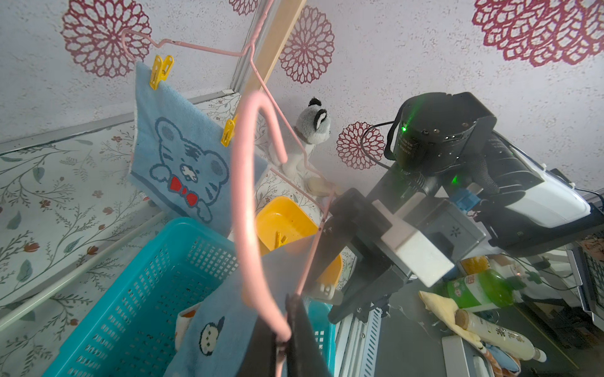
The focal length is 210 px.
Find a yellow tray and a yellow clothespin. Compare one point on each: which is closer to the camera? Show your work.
Yellow tray: at (282, 217), depth: about 61.3 cm
Yellow clothespin: at (162, 66), depth: about 30.5 cm
Comparison: 30.5 < 61.3
Closer to the camera: yellow clothespin
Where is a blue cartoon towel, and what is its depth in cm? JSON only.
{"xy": [181, 164], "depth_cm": 39.6}
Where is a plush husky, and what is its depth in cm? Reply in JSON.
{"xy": [313, 123], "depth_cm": 62.6}
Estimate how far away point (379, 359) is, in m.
0.524
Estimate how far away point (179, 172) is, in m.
0.409
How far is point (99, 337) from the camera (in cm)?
26.9
